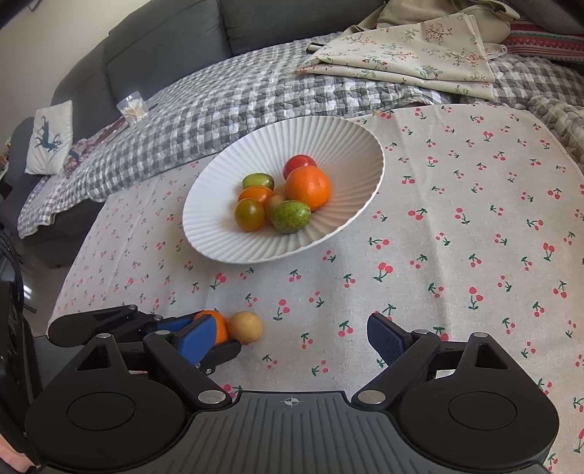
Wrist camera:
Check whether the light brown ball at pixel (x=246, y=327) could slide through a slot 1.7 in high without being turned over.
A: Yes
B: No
A: Yes
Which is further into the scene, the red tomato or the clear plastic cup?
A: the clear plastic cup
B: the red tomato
A: the clear plastic cup
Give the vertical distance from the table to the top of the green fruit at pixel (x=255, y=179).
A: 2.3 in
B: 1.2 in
B: 1.2 in
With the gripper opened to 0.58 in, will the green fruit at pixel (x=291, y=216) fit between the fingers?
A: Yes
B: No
B: No
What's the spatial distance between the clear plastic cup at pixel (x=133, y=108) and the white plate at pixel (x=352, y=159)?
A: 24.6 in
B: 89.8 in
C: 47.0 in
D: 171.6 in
A: 24.6 in
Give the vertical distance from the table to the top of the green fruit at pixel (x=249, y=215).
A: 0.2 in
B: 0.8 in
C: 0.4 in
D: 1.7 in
D: 1.7 in
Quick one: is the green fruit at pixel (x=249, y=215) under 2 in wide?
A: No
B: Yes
B: Yes
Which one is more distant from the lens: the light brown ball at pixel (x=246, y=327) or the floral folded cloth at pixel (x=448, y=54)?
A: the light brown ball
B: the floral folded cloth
B: the floral folded cloth
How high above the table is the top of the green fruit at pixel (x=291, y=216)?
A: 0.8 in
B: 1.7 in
B: 1.7 in
